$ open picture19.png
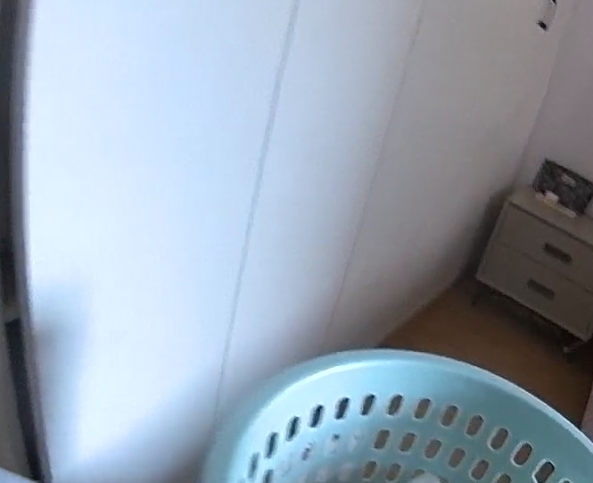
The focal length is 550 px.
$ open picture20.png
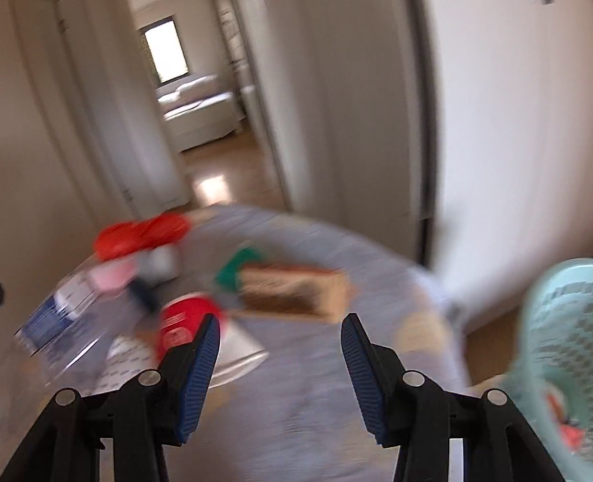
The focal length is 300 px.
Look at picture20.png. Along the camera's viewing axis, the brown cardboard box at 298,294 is 9.3 in out.
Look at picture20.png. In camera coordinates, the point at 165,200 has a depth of 89.3 in.
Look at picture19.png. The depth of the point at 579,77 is 75.0 in.
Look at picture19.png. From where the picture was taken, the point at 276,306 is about 36.0 in away.
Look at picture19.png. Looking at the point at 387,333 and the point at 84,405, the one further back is the point at 387,333.
